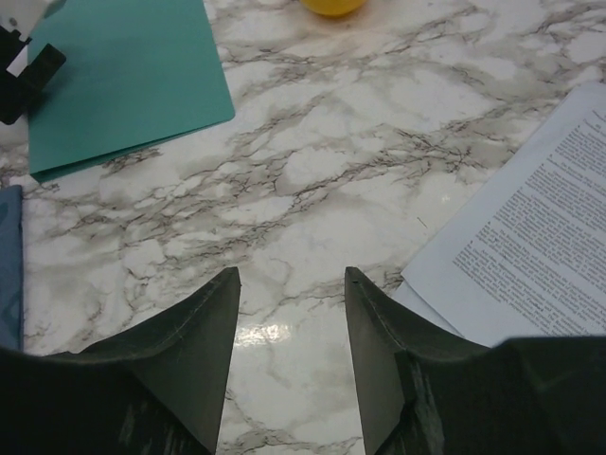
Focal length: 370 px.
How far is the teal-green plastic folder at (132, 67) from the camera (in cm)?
46.8
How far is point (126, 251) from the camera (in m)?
0.375
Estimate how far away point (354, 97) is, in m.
0.411
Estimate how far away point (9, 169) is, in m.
0.433
